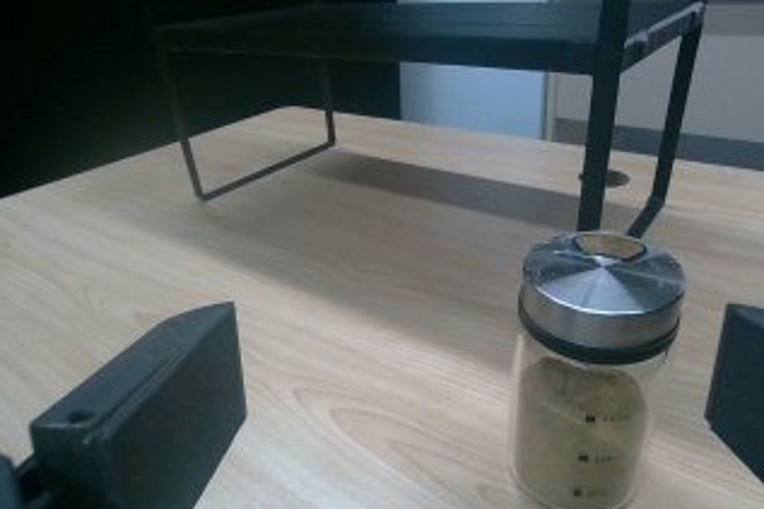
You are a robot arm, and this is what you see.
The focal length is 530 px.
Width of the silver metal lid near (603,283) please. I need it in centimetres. 6.0 cm.
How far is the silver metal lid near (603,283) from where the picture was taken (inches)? 8.0 in.
